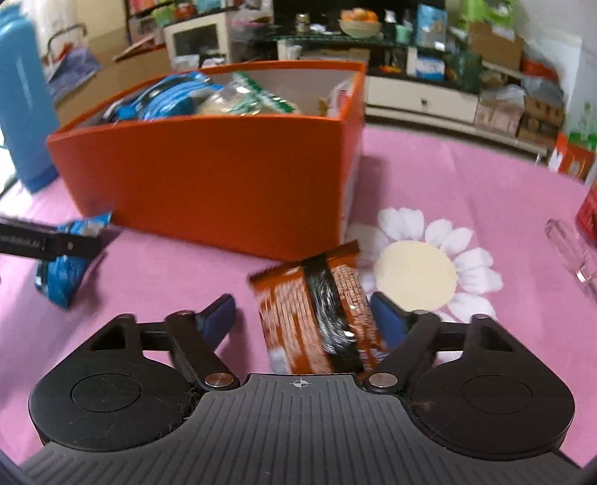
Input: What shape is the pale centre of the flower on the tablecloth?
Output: The centre of the flower is round.
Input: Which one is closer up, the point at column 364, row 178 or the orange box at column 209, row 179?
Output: The orange box at column 209, row 179.
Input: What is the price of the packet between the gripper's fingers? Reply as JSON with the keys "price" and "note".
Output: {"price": null, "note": "The price can't be told from the photo."}
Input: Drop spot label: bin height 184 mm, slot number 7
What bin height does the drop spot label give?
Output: The label gives a bin height of 184 mm.
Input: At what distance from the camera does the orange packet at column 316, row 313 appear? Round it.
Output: Approx. 13cm.
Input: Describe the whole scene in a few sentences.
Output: A black gripper is reaching toward a small wrapped packet on a pink tablecloth with a white flower pattern. Behind the packet is an open orange box holding other wrapped items, and a second gripper at the left is by a blue packet. The background is a cluttered room with shelves, boxes and a bowl of orange items.
